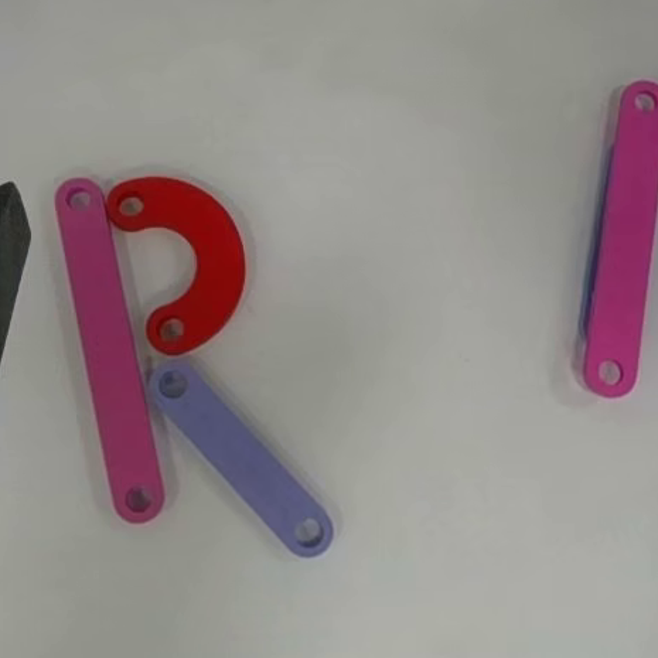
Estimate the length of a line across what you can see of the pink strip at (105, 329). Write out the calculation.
Actual size ≈ 13.1 cm
Edge pixels: (76, 178), (142, 522)
Size in the image = √((142 − 76)² + (522 − 178)²) = 350 px
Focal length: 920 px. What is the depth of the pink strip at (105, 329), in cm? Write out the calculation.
Depth = focal length × actual size / size in the image = 920 × 13.1 / 350 = 34.4 cm
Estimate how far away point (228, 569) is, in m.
0.32
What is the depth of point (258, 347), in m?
0.34
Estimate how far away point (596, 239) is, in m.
0.37
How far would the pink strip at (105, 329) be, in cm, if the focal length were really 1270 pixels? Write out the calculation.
Depth = focal length × actual size / size in the image = 1270 × 13.1 / 350 = 47.5 cm
